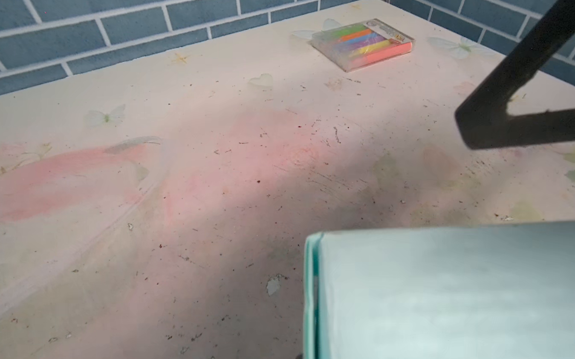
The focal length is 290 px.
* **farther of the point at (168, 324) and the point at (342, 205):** The point at (342, 205).
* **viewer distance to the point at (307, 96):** 40.0 centimetres.
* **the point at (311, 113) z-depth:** 37.3 centimetres.
